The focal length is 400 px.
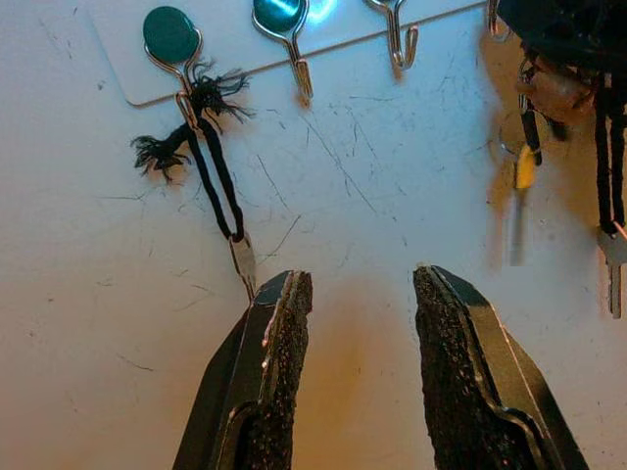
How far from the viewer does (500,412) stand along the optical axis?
0.06 meters

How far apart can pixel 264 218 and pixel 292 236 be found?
13mm

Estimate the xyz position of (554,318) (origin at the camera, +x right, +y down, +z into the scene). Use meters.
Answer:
(0.104, 0.038, 0.172)

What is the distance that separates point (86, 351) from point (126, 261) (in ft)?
0.14

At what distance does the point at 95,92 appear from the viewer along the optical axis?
0.453 feet

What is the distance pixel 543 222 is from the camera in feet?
0.53

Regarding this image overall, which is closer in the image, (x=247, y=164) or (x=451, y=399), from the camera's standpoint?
(x=451, y=399)

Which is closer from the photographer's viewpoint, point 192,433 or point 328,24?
point 192,433

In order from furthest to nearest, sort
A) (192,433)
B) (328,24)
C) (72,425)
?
(72,425), (328,24), (192,433)

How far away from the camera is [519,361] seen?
0.230ft

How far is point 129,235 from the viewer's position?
0.495ft

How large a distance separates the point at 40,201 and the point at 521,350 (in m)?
0.16

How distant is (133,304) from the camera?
0.16m

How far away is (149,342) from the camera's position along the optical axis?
0.16 metres

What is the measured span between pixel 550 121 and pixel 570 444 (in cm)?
13.0

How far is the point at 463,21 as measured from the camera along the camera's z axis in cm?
14.4

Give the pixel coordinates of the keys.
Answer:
[521,201]

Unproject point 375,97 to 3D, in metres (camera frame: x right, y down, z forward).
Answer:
(0.022, -0.051, 0.149)
